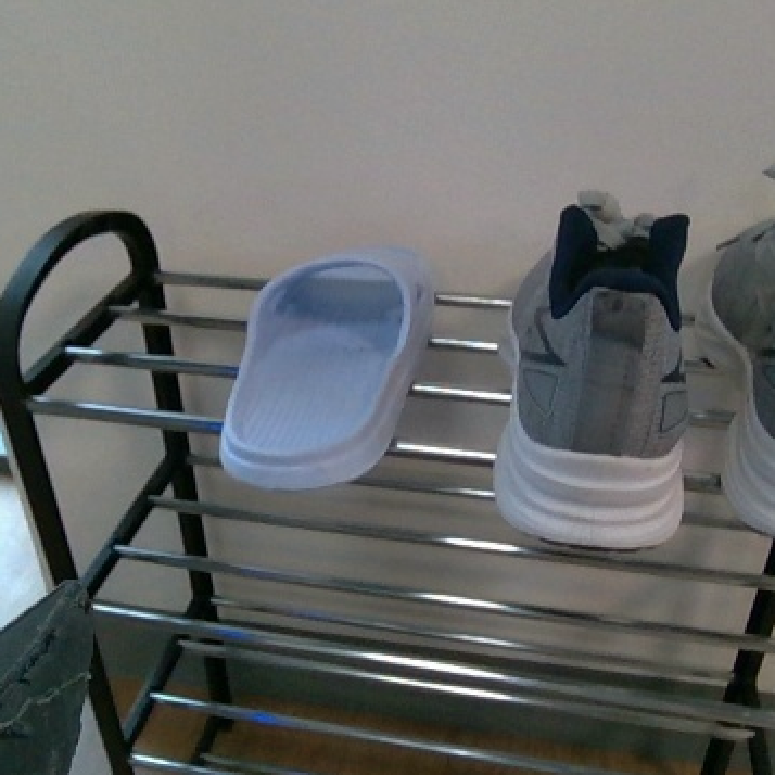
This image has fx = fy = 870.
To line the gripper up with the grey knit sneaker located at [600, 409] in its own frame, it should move 80 mm right and 102 mm down.
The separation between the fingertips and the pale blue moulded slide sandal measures 423 mm.
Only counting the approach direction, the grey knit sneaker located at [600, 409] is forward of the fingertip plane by 228 mm.
